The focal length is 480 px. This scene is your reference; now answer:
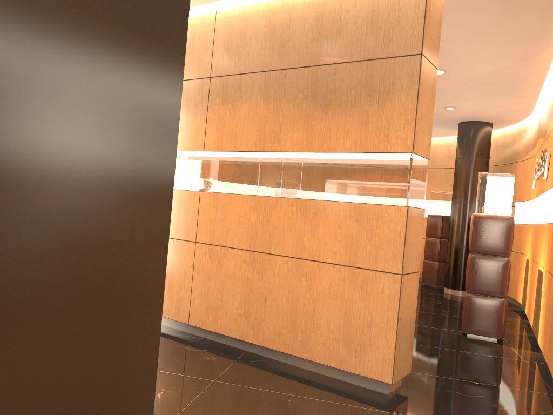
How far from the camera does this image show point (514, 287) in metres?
8.59

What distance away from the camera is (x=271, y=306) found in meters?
4.26

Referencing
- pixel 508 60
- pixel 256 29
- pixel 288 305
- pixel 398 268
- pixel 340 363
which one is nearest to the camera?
pixel 398 268

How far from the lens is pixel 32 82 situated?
60 cm

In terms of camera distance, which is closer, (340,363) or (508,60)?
(340,363)

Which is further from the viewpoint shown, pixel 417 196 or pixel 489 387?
pixel 489 387

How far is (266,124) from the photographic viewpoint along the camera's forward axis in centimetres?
439

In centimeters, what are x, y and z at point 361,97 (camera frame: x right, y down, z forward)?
(68, -89, 386)

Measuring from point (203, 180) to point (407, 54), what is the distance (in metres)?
2.27

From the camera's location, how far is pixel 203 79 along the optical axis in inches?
192

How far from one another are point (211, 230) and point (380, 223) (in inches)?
68.9

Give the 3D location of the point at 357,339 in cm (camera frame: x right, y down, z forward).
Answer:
(64, 104, 378)

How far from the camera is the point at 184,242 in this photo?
491 centimetres

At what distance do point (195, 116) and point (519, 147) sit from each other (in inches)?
264

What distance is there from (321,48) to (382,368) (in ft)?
8.72

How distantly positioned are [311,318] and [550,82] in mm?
4927

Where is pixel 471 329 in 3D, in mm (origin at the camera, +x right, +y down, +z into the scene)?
(2356, 1476, 5780)

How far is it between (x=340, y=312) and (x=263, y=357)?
35.8 inches

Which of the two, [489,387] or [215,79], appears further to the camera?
[215,79]

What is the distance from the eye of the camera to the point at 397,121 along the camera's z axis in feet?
12.1

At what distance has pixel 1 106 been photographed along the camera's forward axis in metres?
0.57

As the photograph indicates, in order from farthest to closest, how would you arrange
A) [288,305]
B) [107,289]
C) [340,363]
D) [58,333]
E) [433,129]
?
[433,129] > [288,305] > [340,363] > [107,289] > [58,333]

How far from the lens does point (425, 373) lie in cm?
427
